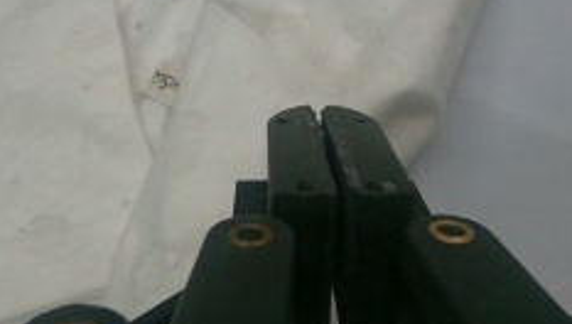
Q: Depth estimate for the sleepsuit at (3, 114), please. Tell me briefly.
A: The camera is 7.0 inches from the sleepsuit at (3, 114).
Q: From the camera, how far is point (408, 23)? Tell me briefly.
A: 6.2 inches from the camera.
Q: what is distance of point (77, 320) to the camera
Tell me briefly.
A: Point (77, 320) sits about 2.4 inches away.
Q: How much distance separates the camera from point (362, 84)? Tell me briefly.
A: I'd say 6.0 inches.
Q: What's the camera's distance to point (371, 38)? Tell me briefly.
A: Point (371, 38) sits about 6.4 inches away.
